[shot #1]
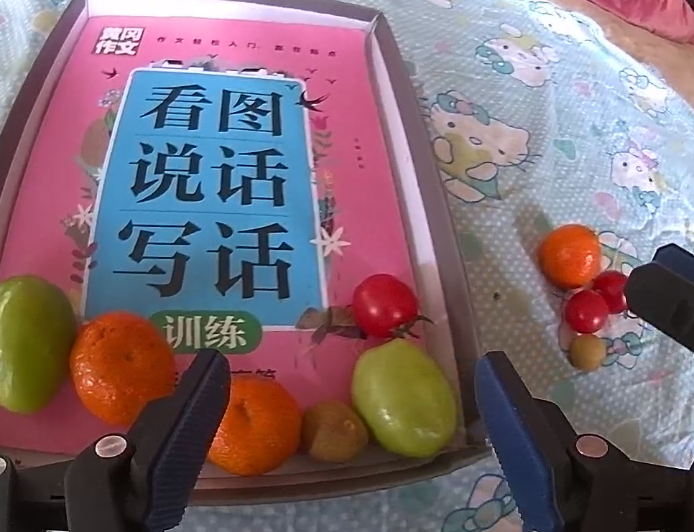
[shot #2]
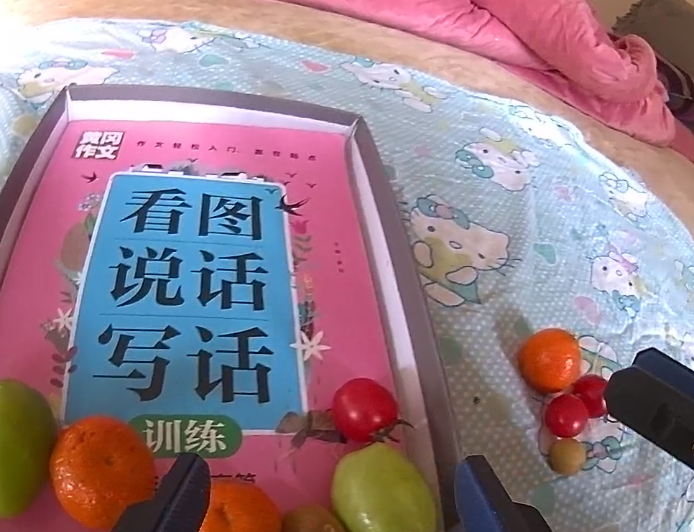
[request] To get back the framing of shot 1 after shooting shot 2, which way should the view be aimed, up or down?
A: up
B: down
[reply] B
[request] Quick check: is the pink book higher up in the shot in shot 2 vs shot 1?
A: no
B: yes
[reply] A
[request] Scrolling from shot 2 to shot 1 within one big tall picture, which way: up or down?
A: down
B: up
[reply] A
